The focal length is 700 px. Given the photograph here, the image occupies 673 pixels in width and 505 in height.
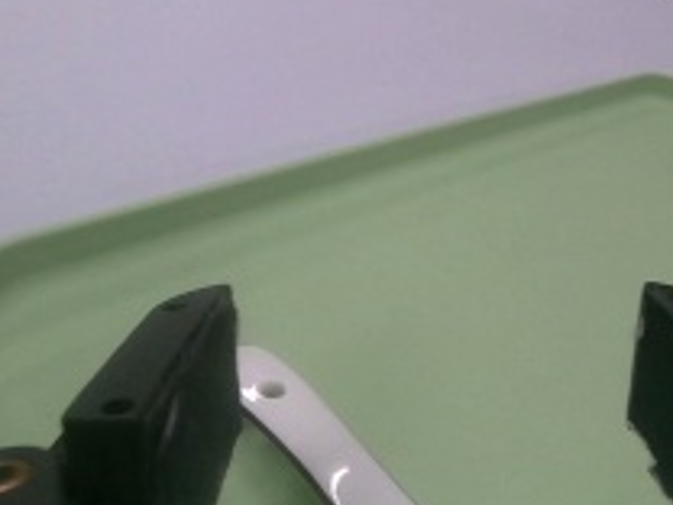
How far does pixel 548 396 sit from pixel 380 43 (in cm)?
19.4

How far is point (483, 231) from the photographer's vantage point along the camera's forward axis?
0.235 meters

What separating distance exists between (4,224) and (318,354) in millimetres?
86

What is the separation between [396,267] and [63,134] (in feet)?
0.351

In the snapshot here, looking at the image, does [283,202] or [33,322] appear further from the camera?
[283,202]

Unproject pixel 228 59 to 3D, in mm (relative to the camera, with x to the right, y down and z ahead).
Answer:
(-41, -73, 275)

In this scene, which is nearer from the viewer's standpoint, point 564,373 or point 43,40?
point 564,373

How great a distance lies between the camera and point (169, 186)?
0.692 ft

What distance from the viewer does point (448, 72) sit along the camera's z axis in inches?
12.72

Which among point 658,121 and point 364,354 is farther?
point 658,121

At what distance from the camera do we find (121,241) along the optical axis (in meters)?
0.181

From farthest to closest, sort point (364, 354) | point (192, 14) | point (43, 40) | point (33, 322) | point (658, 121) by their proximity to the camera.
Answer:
1. point (658, 121)
2. point (192, 14)
3. point (43, 40)
4. point (364, 354)
5. point (33, 322)

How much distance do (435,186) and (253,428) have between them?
4.86 inches

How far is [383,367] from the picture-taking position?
0.179 m

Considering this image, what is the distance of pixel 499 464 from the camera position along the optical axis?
166mm

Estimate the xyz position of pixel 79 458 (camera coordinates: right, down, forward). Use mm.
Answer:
(-25, 20, 68)

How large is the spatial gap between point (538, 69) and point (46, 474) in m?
0.337

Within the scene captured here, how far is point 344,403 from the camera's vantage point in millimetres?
167

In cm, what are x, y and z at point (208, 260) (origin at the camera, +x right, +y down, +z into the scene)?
(-3.4, 0.2, 18.9)

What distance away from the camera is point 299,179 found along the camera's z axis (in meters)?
0.217

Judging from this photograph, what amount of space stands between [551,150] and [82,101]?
0.594 ft

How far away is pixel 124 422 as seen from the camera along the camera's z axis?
0.220 feet

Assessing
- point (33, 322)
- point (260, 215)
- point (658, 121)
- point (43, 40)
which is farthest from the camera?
point (658, 121)
